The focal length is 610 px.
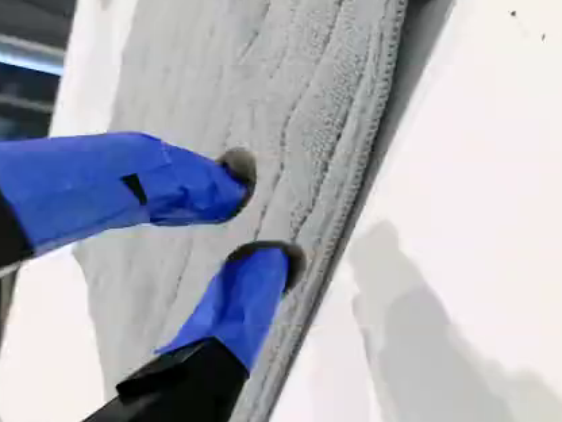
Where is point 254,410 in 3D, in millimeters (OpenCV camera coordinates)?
(-8, 60, 188)

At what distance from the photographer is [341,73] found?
166 mm

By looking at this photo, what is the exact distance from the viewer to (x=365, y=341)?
0.147 meters

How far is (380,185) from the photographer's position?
149 millimetres

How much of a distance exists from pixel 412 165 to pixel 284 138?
0.201 ft

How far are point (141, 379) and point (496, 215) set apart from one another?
0.233 feet

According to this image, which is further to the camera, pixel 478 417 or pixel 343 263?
pixel 343 263

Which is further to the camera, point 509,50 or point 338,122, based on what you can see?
point 338,122

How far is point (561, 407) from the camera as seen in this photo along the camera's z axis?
0.100m

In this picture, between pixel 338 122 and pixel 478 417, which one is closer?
pixel 478 417

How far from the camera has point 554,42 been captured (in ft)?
0.358

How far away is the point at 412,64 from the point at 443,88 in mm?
14

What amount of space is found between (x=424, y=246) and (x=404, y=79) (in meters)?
0.042

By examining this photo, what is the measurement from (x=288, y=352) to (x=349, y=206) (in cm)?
4.7

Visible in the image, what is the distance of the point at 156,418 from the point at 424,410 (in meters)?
0.065

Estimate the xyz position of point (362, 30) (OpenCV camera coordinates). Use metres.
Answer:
(0.021, -0.048, 0.159)

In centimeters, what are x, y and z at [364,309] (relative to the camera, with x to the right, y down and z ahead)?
(2.0, 2.4, 14.9)

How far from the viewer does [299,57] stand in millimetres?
190

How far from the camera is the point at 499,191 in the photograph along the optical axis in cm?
11.6

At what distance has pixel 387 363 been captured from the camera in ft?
0.458

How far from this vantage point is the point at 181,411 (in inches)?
3.51
